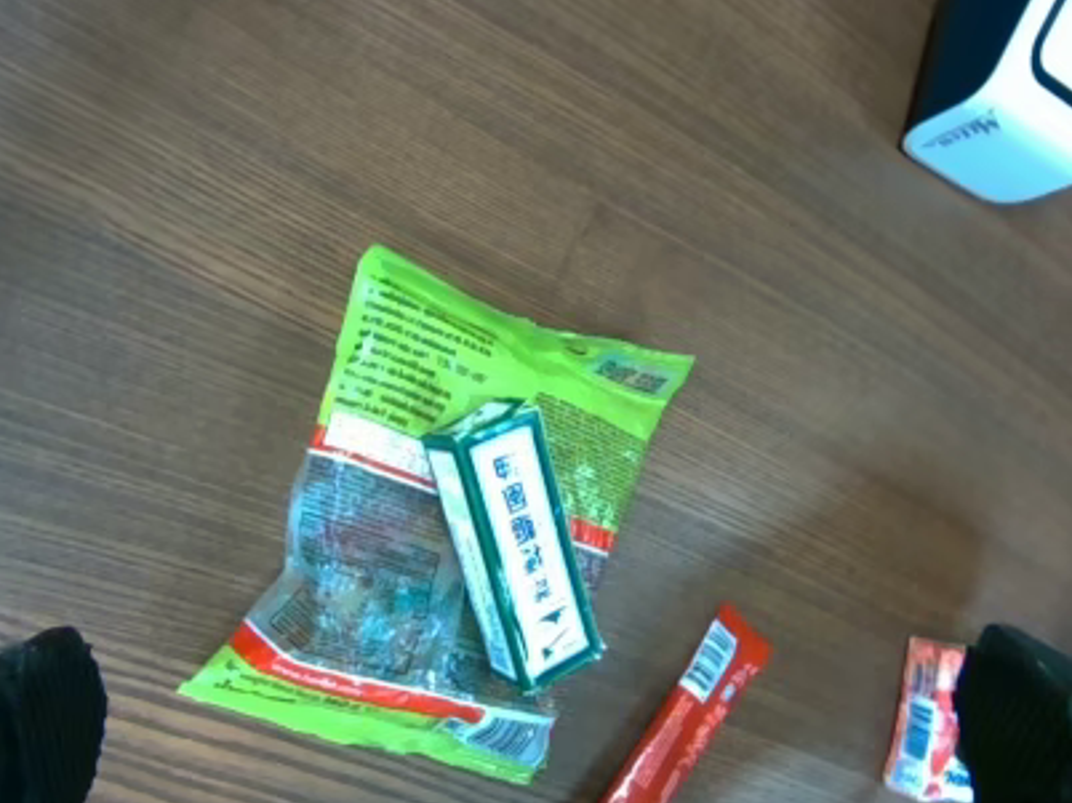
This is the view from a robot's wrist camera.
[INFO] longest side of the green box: 10cm.
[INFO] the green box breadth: 4cm.
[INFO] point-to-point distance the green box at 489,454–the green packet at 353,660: 8cm.
